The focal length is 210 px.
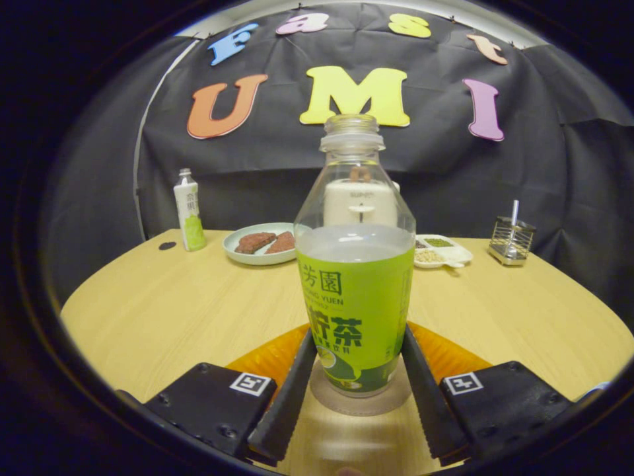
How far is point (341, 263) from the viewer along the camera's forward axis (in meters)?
0.088

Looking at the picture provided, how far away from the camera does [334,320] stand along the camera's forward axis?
0.315 ft

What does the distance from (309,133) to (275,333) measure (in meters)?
0.567

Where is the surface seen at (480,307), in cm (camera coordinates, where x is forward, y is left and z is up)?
(22.7, -23.4, -12.0)

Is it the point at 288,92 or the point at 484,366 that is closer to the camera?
the point at 484,366

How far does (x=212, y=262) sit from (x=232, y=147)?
411 mm

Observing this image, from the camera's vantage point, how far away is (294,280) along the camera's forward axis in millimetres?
352

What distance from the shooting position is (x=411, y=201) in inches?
22.67

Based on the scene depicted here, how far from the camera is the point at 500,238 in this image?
338 millimetres

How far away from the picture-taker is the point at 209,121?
548 millimetres

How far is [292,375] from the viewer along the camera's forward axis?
84 millimetres

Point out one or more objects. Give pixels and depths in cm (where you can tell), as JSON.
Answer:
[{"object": "orange mat", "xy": [269, 357], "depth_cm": 10.0}, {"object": "wire holder", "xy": [511, 239]}, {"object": "small white bottle", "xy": [188, 210], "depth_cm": 42.0}, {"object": "round clear coaster", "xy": [361, 400]}, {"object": "divided dish", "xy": [441, 251], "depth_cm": 39.2}]

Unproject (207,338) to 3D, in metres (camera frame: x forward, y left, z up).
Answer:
(0.207, 0.143, -0.136)

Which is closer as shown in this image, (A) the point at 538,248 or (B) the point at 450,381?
(B) the point at 450,381

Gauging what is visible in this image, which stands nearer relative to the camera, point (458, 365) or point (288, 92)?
point (458, 365)

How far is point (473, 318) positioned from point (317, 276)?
25.8 cm

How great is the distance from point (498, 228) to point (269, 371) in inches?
20.11

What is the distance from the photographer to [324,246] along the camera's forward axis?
3.65 inches
